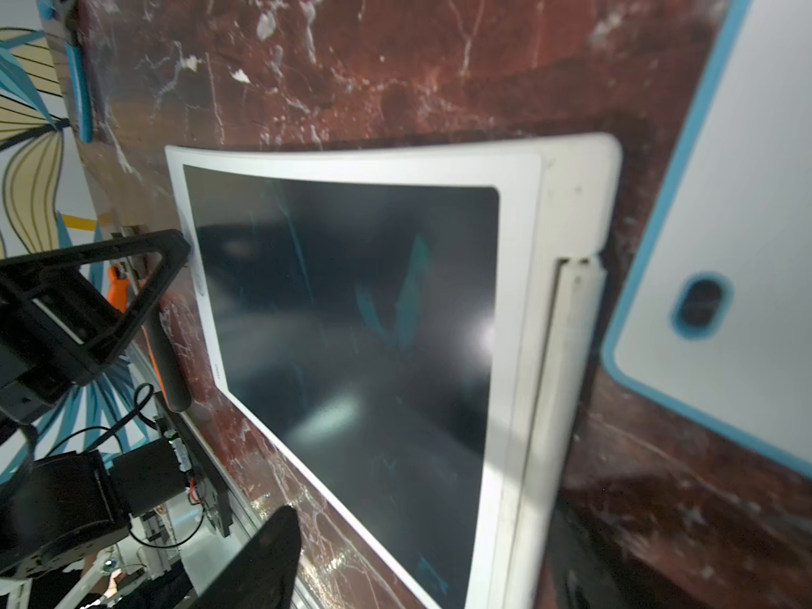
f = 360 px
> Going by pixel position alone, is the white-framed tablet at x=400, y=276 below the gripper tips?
no
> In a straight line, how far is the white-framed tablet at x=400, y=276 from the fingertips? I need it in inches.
2.5 in
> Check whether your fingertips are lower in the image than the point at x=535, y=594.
no
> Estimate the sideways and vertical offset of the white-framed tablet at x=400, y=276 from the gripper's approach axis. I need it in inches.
left 0.3 in, then up 2.0 in
